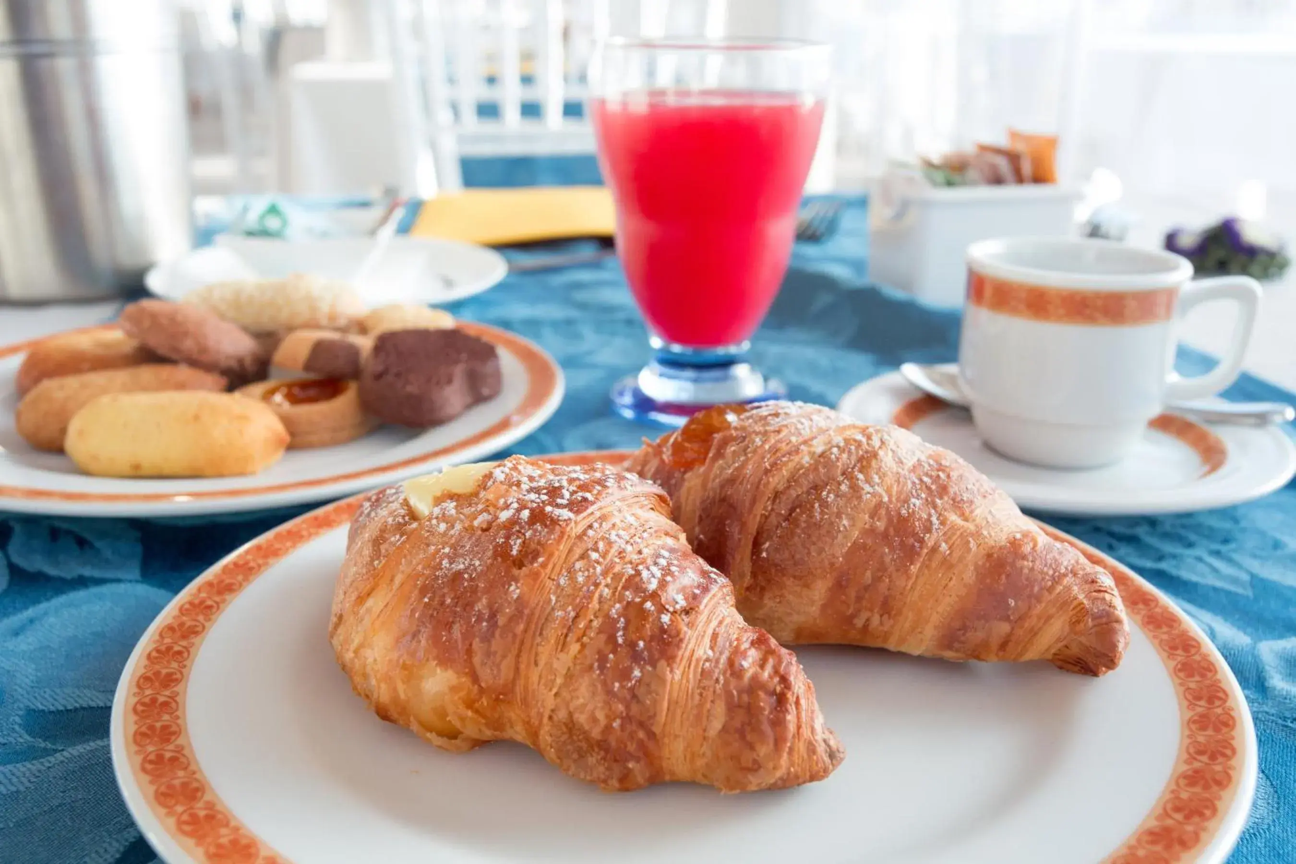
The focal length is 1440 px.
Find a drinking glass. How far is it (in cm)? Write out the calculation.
Position in the image: (704, 202)
Edge pixels: (680, 423), (714, 42)
Apparent span = sqrt((714 - 680)**2 + (423 - 42)**2) = 383 px
Physical span ~ 14.3 cm
Distance = focal length * physical span / apparent span = 1440 * 14.3 / 383 = 53.8 cm
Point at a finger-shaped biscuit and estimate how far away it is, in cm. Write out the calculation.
Position in the image: (175, 434)
Edge pixels: (64, 442), (287, 434)
Apparent span = sqrt((287 - 64)**2 + (442 - 434)**2) = 223 px
Physical span ~ 7.0 cm
Distance = focal length * physical span / apparent span = 1440 * 7.0 / 223 = 45.2 cm
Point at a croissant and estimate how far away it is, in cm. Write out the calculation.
Position in the image: (567, 631)
Edge pixels: (349, 542), (839, 748)
Apparent span = sqrt((839 - 349)**2 + (748 - 542)**2) = 532 px
Physical span ~ 12.2 cm
Distance = focal length * physical span / apparent span = 1440 * 12.2 / 532 = 33.0 cm
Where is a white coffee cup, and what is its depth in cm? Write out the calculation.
Position in the image: (1084, 343)
Edge pixels: (959, 372), (1257, 305)
Apparent span = sqrt((1257 - 959)**2 + (372 - 305)**2) = 305 px
Physical span ~ 9.8 cm
Distance = focal length * physical span / apparent span = 1440 * 9.8 / 305 = 46.3 cm
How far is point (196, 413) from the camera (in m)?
0.453
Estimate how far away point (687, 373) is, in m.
0.551
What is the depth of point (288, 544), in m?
0.396
